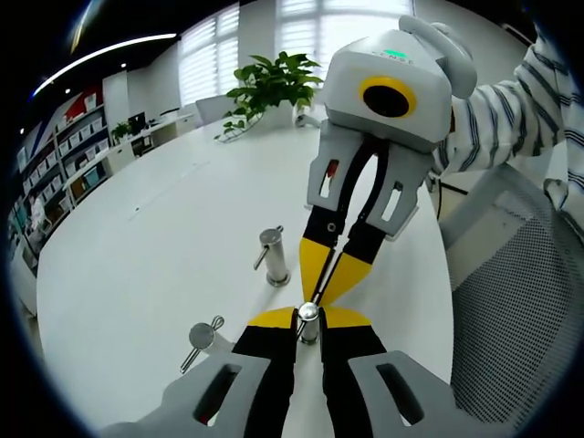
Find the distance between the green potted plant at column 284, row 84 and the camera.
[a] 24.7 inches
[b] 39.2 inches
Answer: a
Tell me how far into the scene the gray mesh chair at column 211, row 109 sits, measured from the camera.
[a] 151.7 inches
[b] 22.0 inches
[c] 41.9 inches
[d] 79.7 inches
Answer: c
